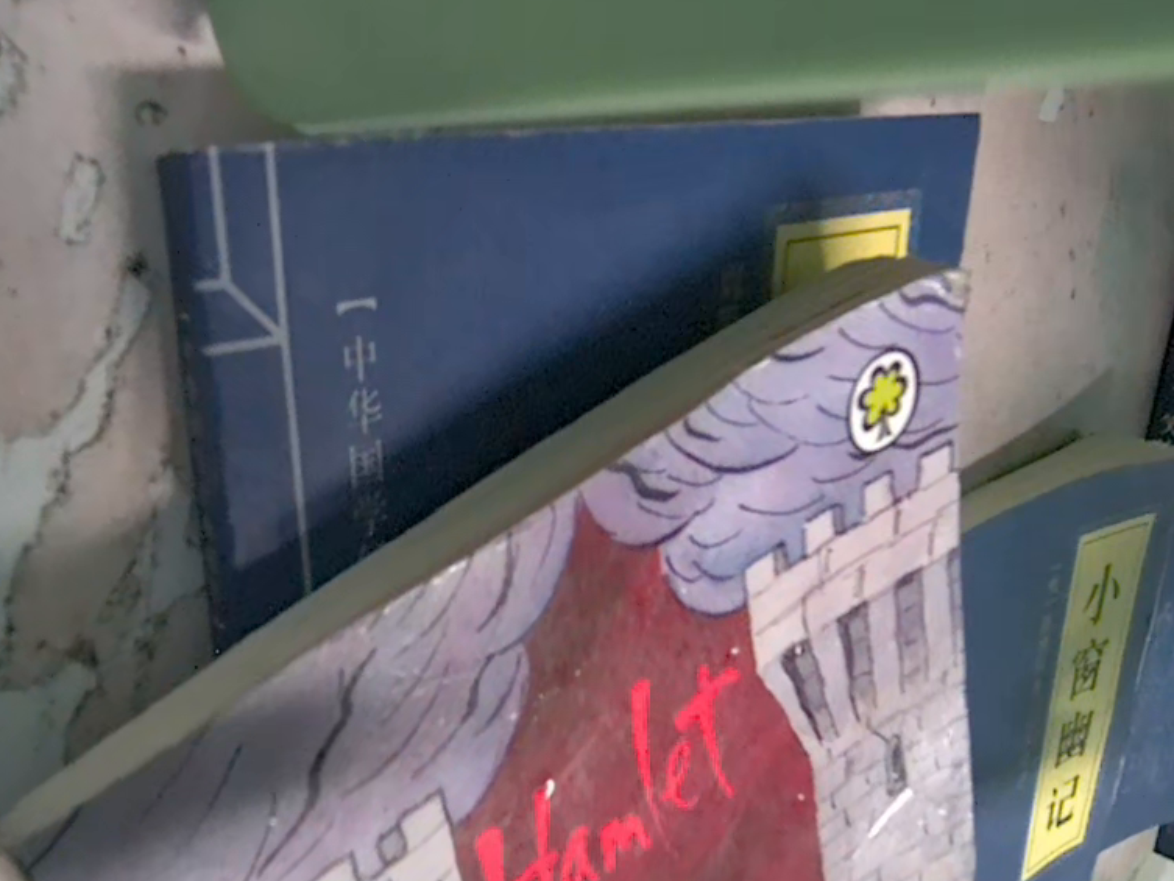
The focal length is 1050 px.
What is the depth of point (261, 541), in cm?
10.4
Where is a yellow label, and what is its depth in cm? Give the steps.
Position in the image: (1104, 582)
Endpoints: (1053, 861), (1117, 524)
Size in the image = √((1117 - 1053)² + (861 - 524)²) = 343 px
Physical size ≈ 8.9 cm
Depth = focal length · physical size / size in the image = 1050 · 8.9 / 343 = 27.2 cm
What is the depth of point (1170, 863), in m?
0.449
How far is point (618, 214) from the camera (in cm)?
12.3
